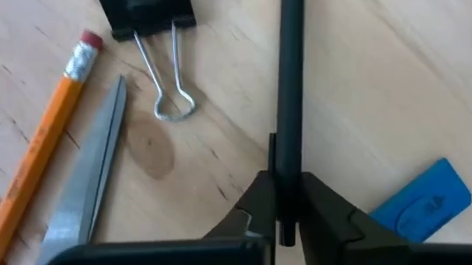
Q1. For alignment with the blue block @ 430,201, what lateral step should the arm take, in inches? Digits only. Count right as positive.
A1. 2.1

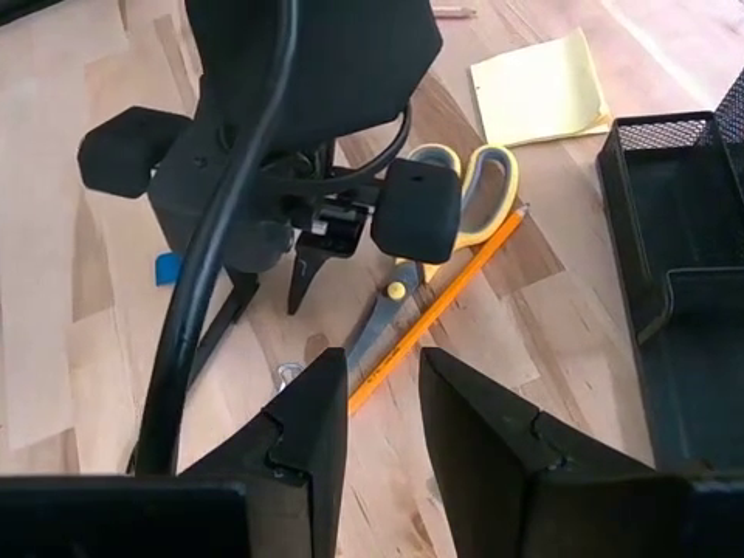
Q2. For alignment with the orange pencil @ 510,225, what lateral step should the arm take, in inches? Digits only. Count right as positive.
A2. 3.5

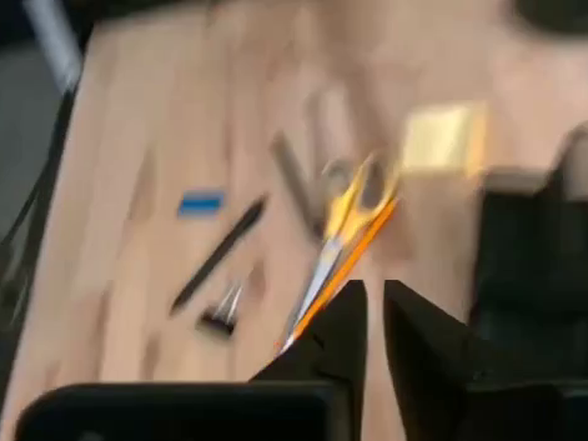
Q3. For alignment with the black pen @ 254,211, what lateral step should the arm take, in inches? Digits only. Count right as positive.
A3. -3.9

